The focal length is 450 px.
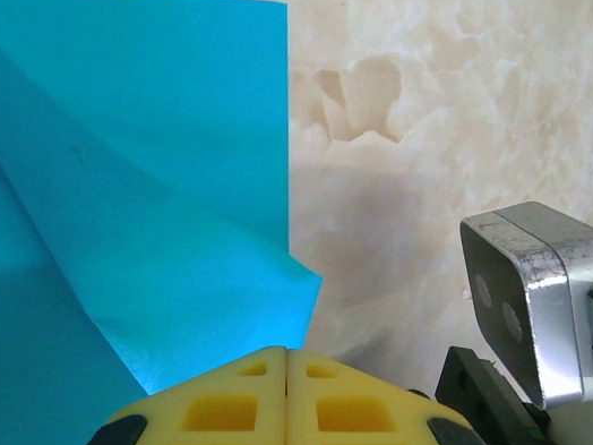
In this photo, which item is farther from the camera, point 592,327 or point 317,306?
point 317,306

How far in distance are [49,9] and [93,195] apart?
0.04 m

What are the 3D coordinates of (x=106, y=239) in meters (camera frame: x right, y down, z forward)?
(-0.039, 0.003, 0.090)

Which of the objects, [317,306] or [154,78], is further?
[317,306]

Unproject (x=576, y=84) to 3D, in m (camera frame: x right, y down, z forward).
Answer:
(0.167, -0.082, 0.265)

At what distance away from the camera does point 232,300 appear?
11.6 centimetres

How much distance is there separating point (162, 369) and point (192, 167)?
49 mm

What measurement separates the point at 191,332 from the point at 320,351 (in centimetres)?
6.1

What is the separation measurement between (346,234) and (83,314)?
87 millimetres

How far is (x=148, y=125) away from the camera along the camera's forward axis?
92 mm

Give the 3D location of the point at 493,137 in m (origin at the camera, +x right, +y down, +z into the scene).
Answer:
(0.092, -0.040, 0.208)

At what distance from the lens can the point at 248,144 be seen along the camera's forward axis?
0.369 feet

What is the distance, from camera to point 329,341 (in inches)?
6.22

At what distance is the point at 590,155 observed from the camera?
31.3 cm

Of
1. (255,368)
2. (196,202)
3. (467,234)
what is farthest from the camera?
(467,234)

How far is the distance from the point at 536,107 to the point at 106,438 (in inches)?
9.73

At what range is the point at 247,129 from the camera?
0.11 m

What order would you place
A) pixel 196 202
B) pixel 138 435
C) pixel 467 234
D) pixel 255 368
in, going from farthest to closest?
pixel 467 234, pixel 196 202, pixel 255 368, pixel 138 435

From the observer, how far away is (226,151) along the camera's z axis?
0.354ft

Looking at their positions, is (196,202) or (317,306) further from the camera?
(317,306)

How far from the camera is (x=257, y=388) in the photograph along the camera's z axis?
7.4cm

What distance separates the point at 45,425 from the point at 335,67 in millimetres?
115

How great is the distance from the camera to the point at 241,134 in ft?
0.36
